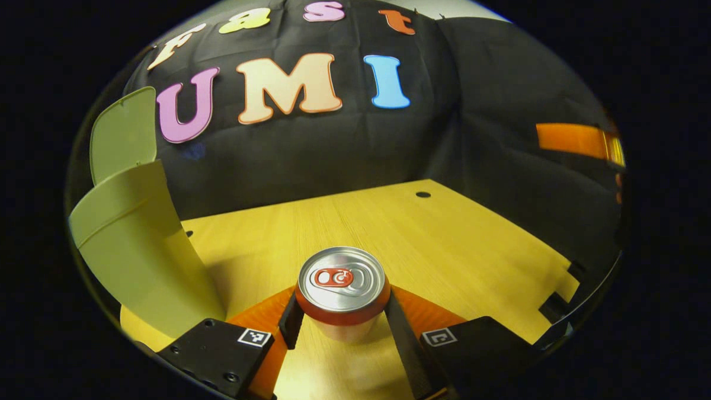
range to the surface at (x=434, y=242) (mm) ... 380
camera proximity the surface at (x=269, y=285) vs the surface at (x=245, y=209) ... surface at (x=269, y=285)
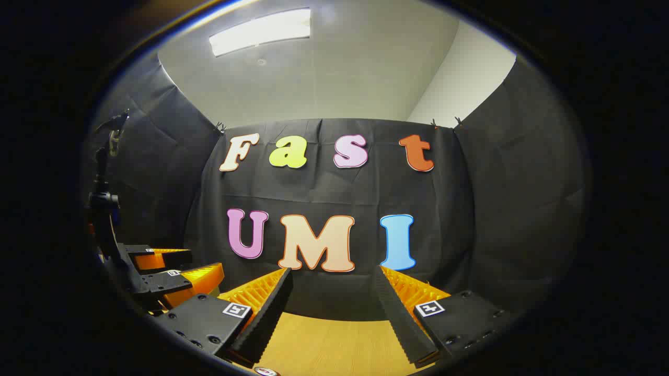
range to the surface at (x=301, y=293) (mm) ... 665
camera proximity the surface at (x=293, y=103) vs the surface at (x=356, y=288) ... surface at (x=356, y=288)
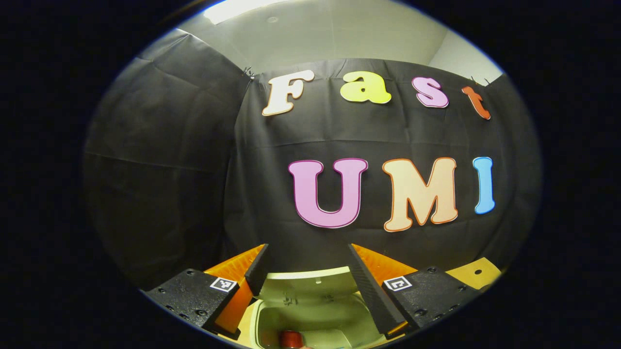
range to the surface at (x=281, y=105) (mm) ... 638
